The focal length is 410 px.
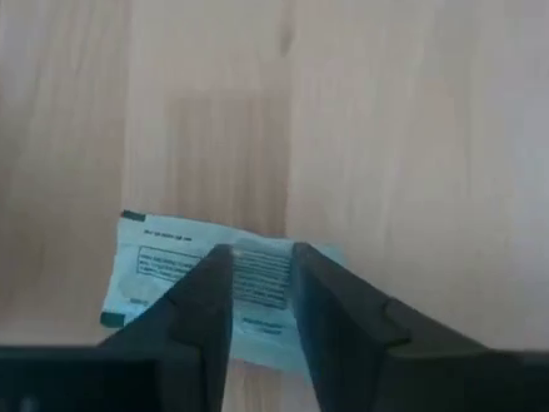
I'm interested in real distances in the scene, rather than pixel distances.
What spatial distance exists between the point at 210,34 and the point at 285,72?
0.021 metres

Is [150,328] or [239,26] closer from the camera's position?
[150,328]

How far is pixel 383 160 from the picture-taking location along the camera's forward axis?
9.9cm

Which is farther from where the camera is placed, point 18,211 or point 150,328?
point 18,211

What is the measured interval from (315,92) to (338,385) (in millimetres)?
64

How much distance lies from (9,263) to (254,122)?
7.3cm

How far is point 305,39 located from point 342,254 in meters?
0.052

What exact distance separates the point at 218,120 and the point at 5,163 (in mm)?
57

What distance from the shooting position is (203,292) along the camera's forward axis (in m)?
0.073

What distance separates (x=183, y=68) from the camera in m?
0.099

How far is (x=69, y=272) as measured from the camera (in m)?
0.098

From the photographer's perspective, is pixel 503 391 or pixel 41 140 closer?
pixel 503 391

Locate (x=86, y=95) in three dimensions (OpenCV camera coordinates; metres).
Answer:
(-0.048, -0.028, 0.098)

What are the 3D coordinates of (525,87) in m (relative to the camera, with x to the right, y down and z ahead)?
(0.057, -0.027, 0.099)

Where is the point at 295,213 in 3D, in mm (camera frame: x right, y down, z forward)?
(5, 2, 98)

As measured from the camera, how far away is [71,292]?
9.7 cm

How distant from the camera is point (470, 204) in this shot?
99 mm

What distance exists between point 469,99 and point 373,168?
0.088 feet

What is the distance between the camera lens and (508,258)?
0.313 feet

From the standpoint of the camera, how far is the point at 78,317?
0.097 metres

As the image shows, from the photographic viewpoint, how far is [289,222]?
0.098 meters
